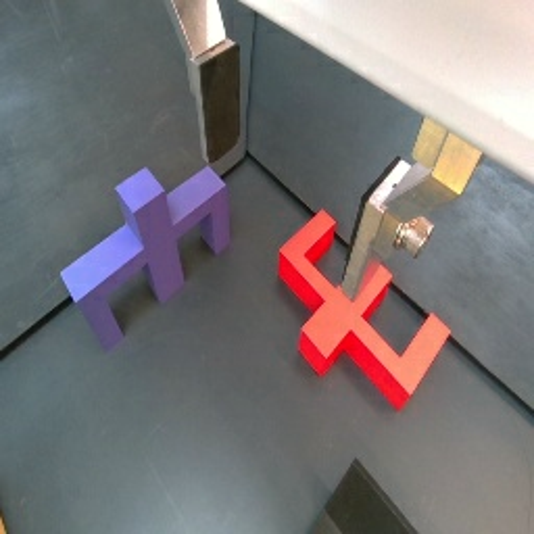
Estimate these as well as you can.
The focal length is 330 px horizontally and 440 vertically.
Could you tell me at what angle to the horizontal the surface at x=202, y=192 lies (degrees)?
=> 1
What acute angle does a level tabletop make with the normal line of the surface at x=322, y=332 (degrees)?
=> 89
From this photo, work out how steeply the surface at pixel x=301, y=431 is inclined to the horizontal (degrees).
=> 0
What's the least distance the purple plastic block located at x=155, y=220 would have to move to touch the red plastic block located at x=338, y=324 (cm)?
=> 6
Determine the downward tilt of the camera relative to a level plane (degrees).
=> 52
